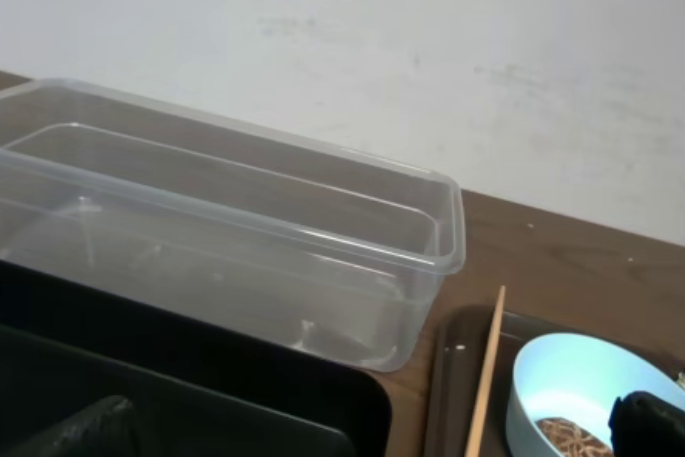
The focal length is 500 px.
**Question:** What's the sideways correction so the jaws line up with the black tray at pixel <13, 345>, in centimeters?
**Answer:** left 20.5

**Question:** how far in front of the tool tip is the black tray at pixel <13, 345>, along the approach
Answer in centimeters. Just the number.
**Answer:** 15.4

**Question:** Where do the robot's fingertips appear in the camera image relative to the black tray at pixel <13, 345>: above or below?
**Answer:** below

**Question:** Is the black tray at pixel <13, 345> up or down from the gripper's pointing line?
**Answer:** down

